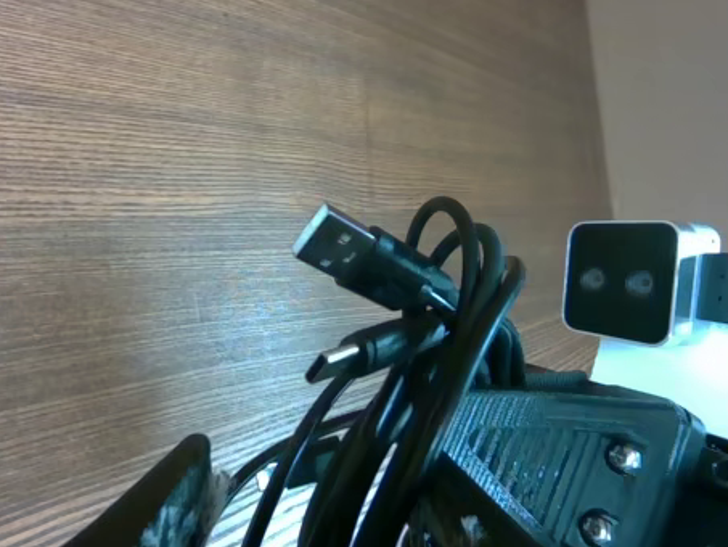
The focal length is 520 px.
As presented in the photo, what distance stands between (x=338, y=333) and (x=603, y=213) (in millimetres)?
498

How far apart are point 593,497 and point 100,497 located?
209 millimetres

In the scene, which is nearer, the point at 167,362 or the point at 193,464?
the point at 193,464

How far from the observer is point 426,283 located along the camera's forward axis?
0.370ft

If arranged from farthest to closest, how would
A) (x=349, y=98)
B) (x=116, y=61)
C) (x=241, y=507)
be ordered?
(x=349, y=98) > (x=241, y=507) > (x=116, y=61)

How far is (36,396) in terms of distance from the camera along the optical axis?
0.21 m

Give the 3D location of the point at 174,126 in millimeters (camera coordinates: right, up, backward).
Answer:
(-102, 79, -273)

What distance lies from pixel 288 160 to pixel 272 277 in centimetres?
7.7

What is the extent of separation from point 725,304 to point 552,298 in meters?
0.41

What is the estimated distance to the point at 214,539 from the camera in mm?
271

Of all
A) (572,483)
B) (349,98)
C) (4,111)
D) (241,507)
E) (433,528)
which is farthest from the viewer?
(349,98)

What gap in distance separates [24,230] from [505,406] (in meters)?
0.21

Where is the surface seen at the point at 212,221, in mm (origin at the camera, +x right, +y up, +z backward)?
(-85, 29, -285)

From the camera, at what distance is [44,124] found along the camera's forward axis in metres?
0.23

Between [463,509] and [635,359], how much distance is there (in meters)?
0.14

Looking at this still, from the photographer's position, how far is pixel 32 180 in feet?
0.72

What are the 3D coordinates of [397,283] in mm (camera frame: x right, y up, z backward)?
(7, -2, -112)

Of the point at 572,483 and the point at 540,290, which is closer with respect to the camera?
the point at 572,483

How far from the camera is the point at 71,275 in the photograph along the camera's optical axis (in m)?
0.23

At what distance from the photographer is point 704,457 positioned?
0.15 m

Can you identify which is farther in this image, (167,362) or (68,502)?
(167,362)

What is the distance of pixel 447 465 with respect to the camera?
81 millimetres

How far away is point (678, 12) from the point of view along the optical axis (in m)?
0.66
